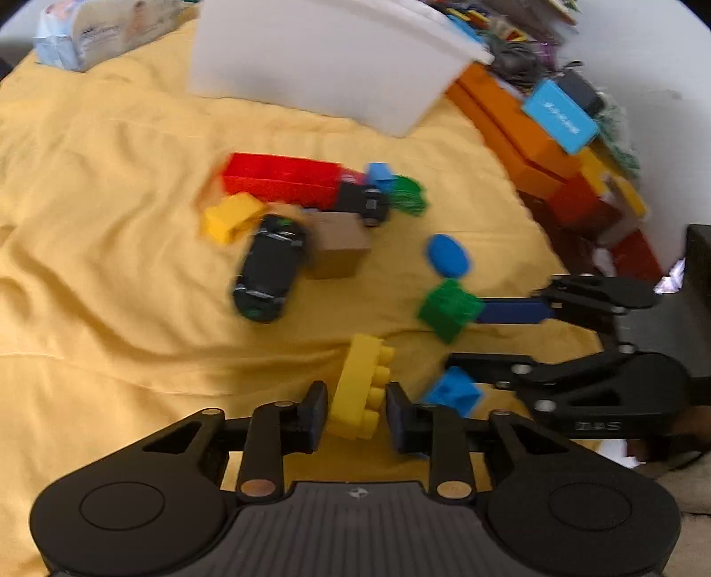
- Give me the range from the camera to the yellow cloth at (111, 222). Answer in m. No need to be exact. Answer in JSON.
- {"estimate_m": 0.15}
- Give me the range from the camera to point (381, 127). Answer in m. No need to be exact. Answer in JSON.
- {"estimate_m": 0.31}
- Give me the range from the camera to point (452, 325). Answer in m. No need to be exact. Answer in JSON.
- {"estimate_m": 0.20}
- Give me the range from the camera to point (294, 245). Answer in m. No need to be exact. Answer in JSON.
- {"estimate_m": 0.18}
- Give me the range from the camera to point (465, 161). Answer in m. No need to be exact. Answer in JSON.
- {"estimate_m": 0.35}
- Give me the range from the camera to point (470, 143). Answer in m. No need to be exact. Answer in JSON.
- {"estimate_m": 0.38}
